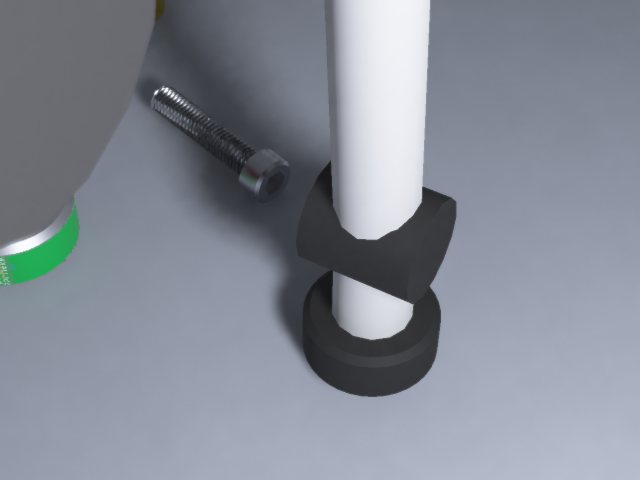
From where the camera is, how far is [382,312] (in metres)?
0.698

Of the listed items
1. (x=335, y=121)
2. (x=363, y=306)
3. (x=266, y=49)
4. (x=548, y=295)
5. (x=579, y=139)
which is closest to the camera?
(x=335, y=121)

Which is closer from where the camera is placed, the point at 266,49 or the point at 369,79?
the point at 369,79

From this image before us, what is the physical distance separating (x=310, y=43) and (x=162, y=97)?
0.133 meters

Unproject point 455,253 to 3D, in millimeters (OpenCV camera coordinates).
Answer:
(84, 8, 804)

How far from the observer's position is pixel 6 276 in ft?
2.529

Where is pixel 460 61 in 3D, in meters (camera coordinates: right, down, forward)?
(0.100, -0.127, 0.929)

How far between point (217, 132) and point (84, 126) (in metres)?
0.653

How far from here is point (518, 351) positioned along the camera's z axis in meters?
0.753

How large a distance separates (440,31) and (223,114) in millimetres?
179

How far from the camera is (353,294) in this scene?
0.691 m

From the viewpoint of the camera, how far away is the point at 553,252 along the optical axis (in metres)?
0.806

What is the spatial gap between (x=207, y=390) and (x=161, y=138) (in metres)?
0.211

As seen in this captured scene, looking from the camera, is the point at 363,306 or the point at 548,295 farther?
the point at 548,295

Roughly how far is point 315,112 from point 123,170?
13.8cm

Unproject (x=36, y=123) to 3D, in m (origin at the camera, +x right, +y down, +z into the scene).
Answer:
(-0.039, -0.016, 0.180)

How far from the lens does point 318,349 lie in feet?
2.352

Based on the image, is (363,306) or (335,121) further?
(363,306)

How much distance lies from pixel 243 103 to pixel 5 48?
0.733m

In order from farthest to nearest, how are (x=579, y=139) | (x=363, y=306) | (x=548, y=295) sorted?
(x=579, y=139)
(x=548, y=295)
(x=363, y=306)

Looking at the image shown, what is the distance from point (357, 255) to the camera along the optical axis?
0.658 meters

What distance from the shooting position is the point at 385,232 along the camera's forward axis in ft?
2.127

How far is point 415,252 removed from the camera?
0.644 m
